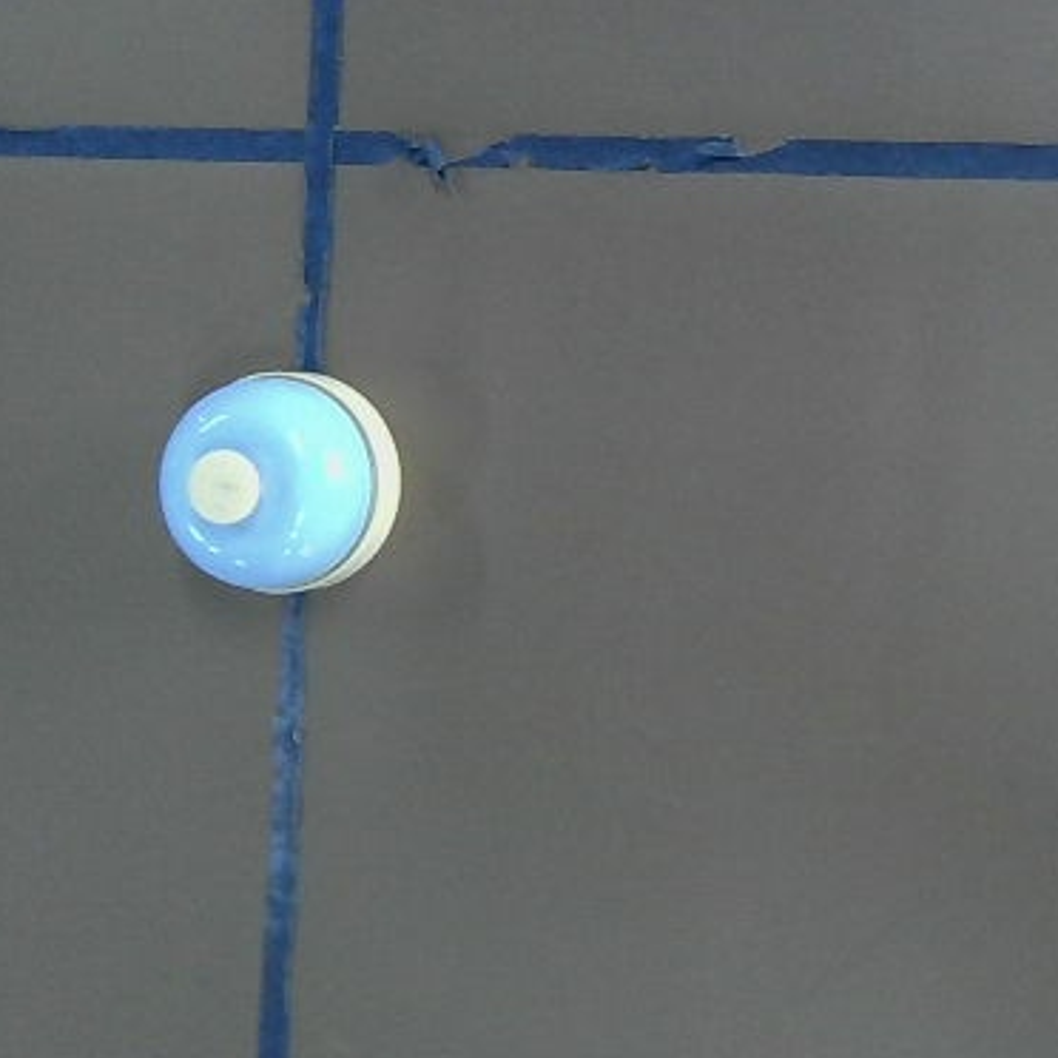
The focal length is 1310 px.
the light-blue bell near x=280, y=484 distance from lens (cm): 35
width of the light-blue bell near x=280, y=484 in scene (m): 0.06
